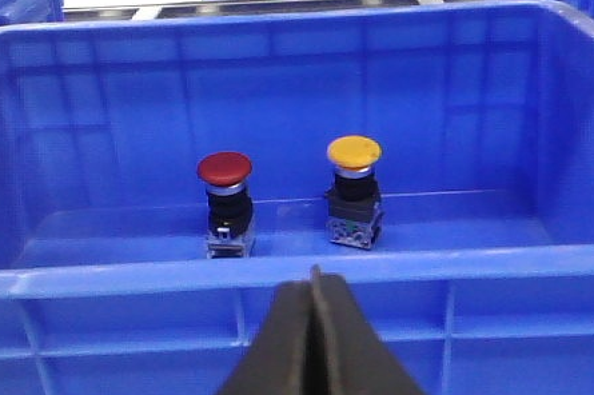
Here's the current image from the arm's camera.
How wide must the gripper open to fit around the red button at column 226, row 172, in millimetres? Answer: Somewhere near 38 millimetres.
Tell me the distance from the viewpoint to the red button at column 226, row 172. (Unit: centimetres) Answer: About 45.8 centimetres from the camera.
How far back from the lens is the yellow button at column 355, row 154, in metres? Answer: Somewhere near 0.467 metres.
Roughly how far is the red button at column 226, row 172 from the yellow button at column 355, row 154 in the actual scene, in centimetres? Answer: 9.2 centimetres
